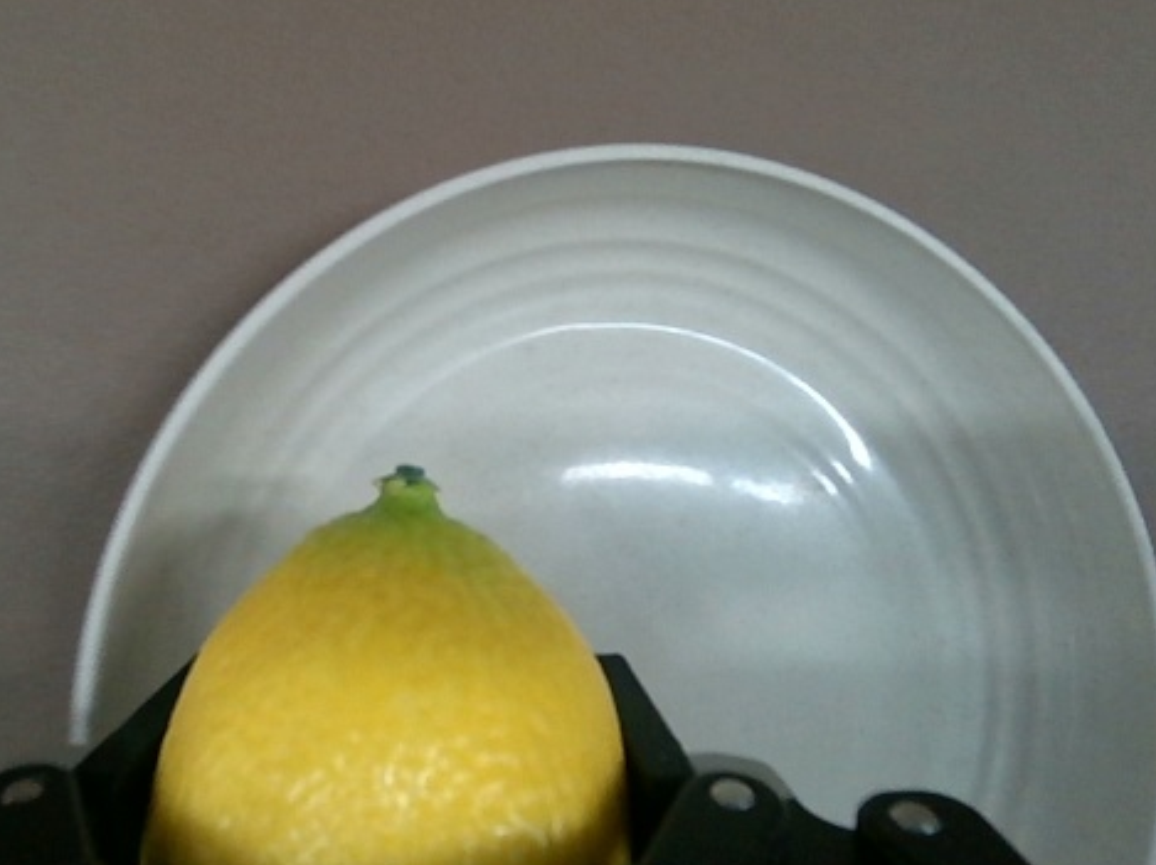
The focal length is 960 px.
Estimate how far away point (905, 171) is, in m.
0.210
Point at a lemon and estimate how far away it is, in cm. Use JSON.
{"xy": [388, 728], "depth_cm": 10.4}
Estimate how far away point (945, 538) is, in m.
0.195
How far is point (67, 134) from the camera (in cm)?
18.0
